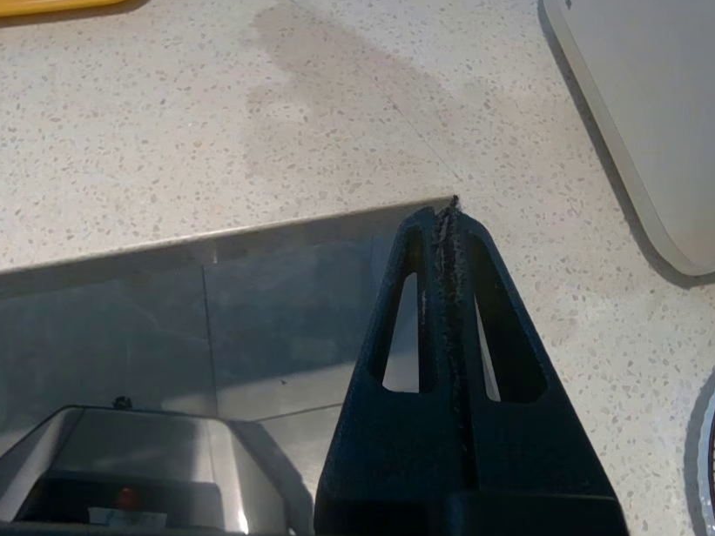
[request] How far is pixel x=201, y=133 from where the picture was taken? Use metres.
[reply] 0.346
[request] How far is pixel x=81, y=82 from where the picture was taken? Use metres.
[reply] 0.357
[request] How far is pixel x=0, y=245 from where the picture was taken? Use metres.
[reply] 0.317
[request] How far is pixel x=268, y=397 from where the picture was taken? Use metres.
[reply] 1.140
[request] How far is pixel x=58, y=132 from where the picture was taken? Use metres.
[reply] 0.344
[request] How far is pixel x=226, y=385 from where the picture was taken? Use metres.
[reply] 1.145
